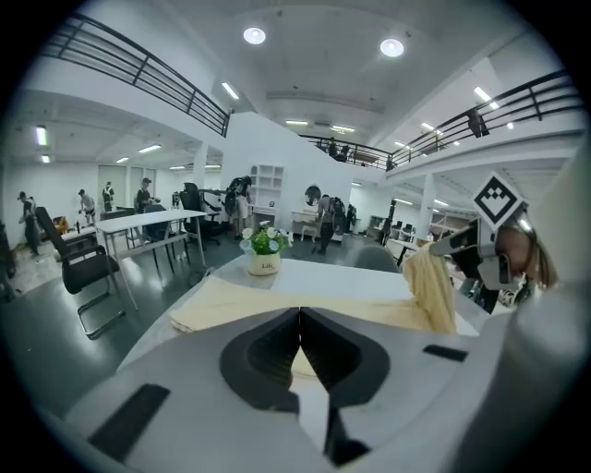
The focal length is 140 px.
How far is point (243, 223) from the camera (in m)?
3.014
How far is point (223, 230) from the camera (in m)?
3.394
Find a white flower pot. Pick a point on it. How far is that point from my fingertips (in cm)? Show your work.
Where the fingertips would meet: at (307, 301), depth ≈ 11.0 cm
White flower pot: at (263, 265), depth ≈ 48.4 cm
Ahead = object depth - fingertip depth = 48.4 - 11.0 = 37.4 cm
Right of the fingertips ≈ -13.1 cm
Down from the fingertips ≈ 4.8 cm
Total distance = √(ahead² + right² + down²) = √(37.4² + (-13.1)² + 4.8²) = 39.9 cm
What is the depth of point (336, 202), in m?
2.654
